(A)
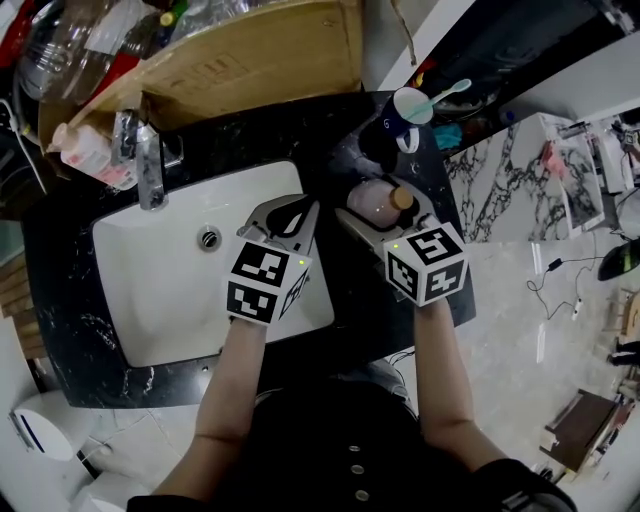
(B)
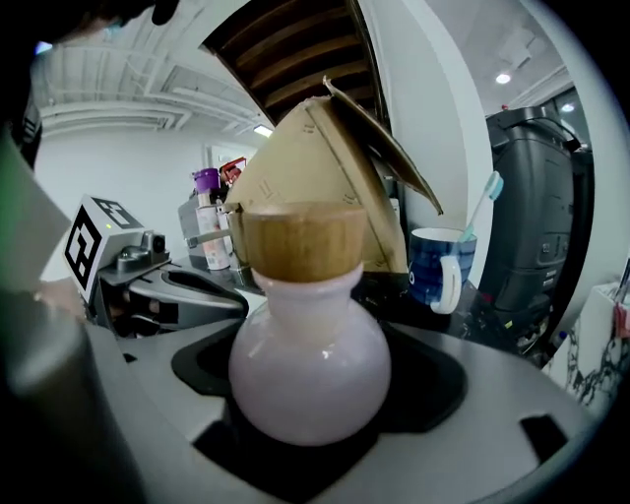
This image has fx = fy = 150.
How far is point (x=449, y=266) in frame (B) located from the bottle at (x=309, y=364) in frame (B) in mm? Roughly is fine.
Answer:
135 millimetres
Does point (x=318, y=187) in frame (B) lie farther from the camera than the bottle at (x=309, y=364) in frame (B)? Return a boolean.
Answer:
true
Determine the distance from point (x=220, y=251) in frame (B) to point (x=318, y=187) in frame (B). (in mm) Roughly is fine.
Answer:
323 millimetres
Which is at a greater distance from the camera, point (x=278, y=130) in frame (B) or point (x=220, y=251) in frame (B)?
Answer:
point (x=220, y=251) in frame (B)
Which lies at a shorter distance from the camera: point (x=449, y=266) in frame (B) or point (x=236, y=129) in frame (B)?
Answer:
point (x=449, y=266) in frame (B)
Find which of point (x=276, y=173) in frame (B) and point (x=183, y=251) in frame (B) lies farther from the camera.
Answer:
point (x=183, y=251) in frame (B)
